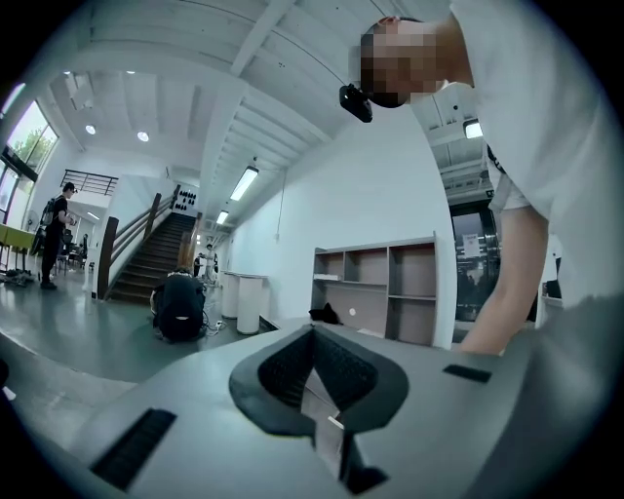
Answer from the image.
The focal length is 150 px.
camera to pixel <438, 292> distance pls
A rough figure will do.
0.6m.
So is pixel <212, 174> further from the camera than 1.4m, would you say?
Yes.
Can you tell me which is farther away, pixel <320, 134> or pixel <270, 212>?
Pixel <270, 212>.
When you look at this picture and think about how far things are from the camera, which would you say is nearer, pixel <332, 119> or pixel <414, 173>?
Pixel <414, 173>.
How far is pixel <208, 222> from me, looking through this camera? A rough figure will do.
4.5m.
